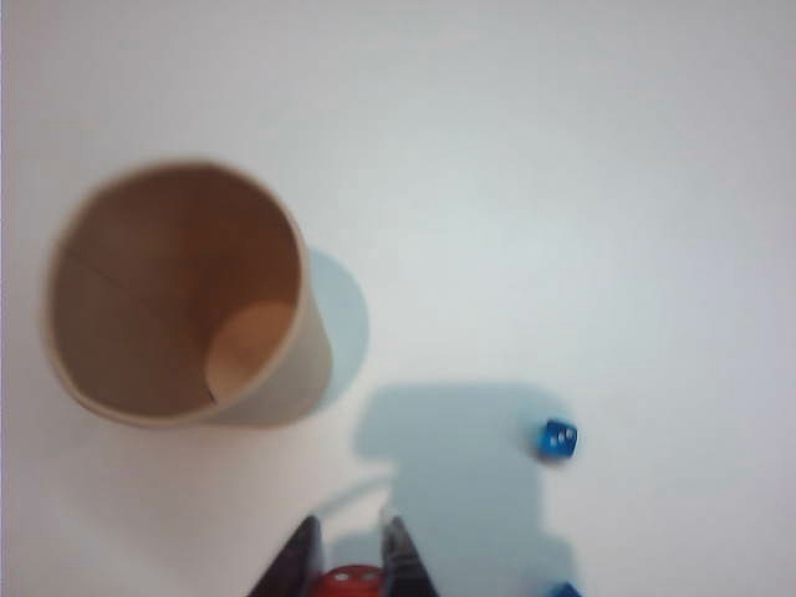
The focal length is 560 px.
Operator: Before grasping the dice at pixel (560, 435), should you move the gripper right? (Y/N)
Robot: Y.
Operator: how far is the hand from the tan paper cup at pixel (183, 320) at the finger tips
Robot: 153 mm.
Operator: Report the distance the dice at pixel (560, 435) lies ahead of the fingertips along the gripper's heading.
Robot: 100 mm.
